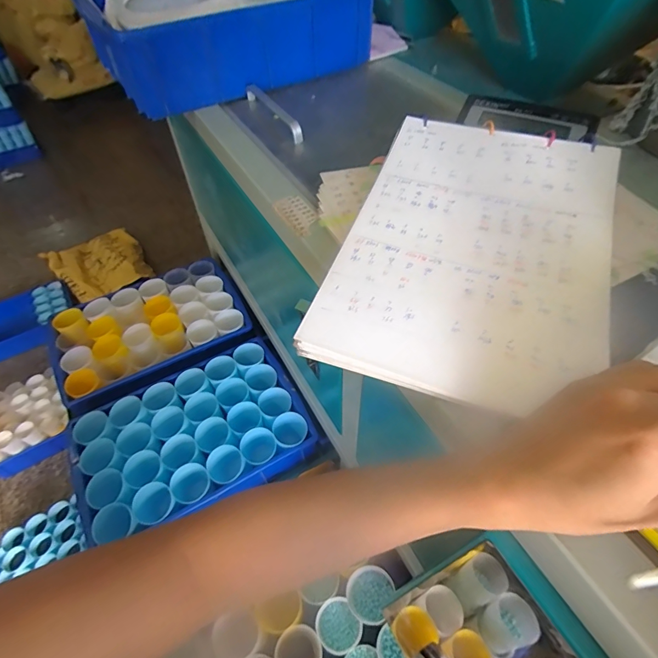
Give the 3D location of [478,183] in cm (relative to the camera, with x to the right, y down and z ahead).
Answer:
(14.3, -13.9, 37.1)

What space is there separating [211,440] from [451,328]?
57.3 centimetres

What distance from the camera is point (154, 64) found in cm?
55.3

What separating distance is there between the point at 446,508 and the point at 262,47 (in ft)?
2.33

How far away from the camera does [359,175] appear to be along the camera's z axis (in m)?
0.43

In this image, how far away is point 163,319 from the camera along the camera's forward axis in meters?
0.89

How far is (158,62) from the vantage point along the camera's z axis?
1.810 feet

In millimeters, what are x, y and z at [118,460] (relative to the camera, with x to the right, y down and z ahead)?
(-378, 237, 698)

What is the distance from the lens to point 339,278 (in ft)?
1.04

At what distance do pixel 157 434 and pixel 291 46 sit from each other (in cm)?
71.4

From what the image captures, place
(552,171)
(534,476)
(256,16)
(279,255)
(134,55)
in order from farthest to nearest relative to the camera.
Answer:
1. (279,255)
2. (256,16)
3. (134,55)
4. (552,171)
5. (534,476)

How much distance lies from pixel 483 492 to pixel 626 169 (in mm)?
453

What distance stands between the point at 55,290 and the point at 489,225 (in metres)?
2.19

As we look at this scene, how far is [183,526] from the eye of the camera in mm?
272

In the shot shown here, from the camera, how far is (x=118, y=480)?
0.69 meters

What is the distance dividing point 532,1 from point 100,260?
2179 mm

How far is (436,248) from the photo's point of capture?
13.09 inches

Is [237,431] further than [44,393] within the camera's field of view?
No

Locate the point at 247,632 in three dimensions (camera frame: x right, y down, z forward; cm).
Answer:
(-11.2, 41.7, 53.3)

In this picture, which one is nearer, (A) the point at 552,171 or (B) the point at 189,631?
(B) the point at 189,631

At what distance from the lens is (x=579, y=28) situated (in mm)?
407

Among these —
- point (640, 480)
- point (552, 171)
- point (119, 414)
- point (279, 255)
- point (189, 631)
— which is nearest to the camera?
point (640, 480)

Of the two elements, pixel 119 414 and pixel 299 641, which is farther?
pixel 119 414
